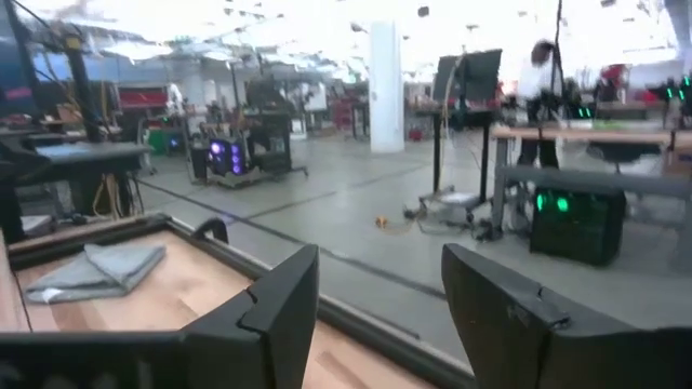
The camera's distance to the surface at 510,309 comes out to 0.2ft.
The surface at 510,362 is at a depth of 0.2ft.
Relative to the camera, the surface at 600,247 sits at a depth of 7.3ft.
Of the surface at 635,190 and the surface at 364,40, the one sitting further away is the surface at 364,40.
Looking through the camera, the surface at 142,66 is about 16.5ft away.
